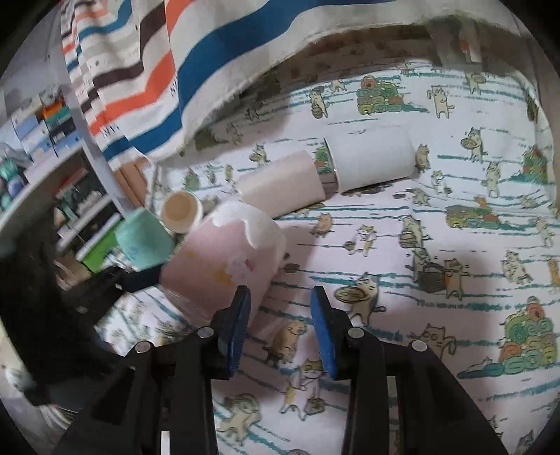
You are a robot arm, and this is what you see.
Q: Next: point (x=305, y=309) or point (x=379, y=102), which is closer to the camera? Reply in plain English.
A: The nearer one is point (x=305, y=309).
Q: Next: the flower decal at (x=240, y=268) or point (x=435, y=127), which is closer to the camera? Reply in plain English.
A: The nearer one is the flower decal at (x=240, y=268).
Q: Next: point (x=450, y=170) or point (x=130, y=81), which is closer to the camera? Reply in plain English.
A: The nearer one is point (x=450, y=170).
